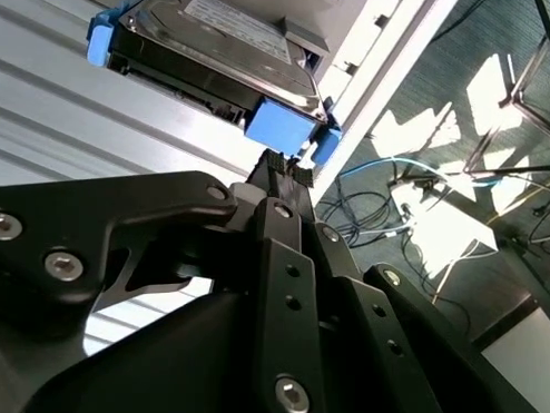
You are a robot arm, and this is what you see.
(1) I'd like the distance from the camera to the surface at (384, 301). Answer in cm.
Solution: Approximately 10.2 centimetres
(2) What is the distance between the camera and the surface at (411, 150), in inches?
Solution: Approximately 51.6 inches
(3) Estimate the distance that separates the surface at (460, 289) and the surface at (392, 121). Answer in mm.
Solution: Approximately 728 millimetres
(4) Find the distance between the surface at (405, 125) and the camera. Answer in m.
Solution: Approximately 1.266 metres
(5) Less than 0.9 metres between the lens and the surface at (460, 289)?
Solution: No
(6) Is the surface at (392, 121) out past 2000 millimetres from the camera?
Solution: No
